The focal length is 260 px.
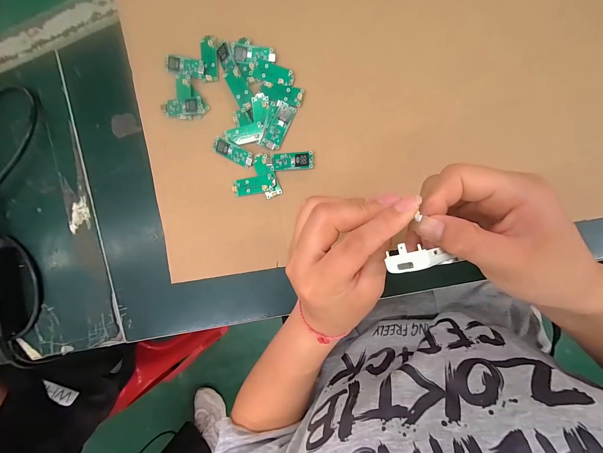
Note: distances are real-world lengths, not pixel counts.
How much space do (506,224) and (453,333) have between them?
0.15m

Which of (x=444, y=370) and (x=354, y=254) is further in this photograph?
(x=444, y=370)

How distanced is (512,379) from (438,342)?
58mm

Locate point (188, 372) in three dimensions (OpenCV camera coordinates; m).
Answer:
(-0.489, 0.631, 1.131)

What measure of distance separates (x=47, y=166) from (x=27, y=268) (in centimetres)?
14.5

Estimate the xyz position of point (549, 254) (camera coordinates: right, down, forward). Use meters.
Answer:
(0.131, 0.015, 0.138)

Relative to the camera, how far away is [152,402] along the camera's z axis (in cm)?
108.9

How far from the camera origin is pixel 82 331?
354 mm

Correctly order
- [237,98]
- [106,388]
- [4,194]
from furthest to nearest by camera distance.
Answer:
[106,388] > [4,194] > [237,98]

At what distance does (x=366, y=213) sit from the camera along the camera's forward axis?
6.07 inches

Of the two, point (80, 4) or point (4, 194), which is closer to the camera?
point (80, 4)

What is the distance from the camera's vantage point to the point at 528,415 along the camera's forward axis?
170mm

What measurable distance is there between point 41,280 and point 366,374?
1.444 feet

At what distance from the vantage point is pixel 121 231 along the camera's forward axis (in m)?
0.34

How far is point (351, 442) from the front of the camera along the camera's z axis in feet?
0.61

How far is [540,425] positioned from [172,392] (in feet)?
4.32

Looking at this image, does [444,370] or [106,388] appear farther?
[106,388]

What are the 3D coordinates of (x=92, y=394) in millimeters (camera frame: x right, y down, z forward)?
(-469, 376, 585)

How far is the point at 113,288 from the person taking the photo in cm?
34.6

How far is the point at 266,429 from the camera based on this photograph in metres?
0.26

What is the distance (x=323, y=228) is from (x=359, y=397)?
0.16 metres

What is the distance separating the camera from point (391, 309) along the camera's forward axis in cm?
34.3

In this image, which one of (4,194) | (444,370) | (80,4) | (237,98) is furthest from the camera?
(4,194)
